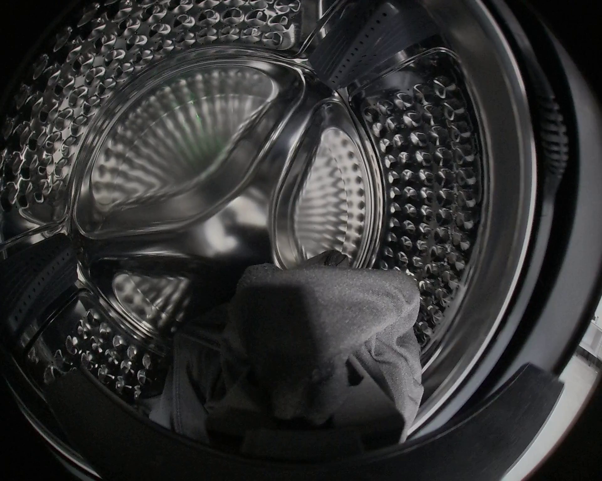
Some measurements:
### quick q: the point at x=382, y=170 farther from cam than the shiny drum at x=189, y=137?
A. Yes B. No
A. Yes

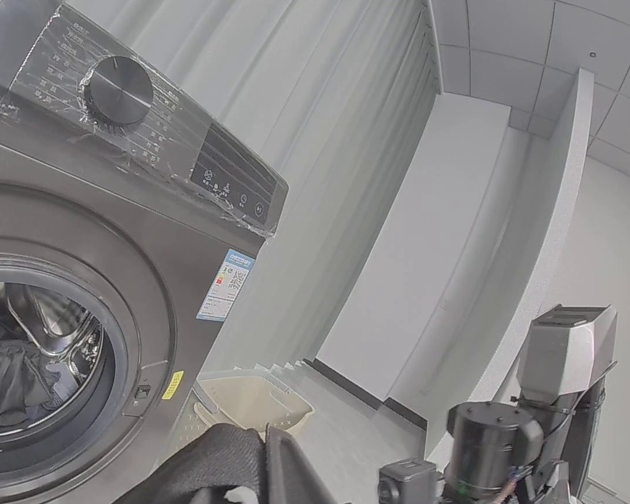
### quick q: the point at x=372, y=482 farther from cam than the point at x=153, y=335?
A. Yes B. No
A. Yes

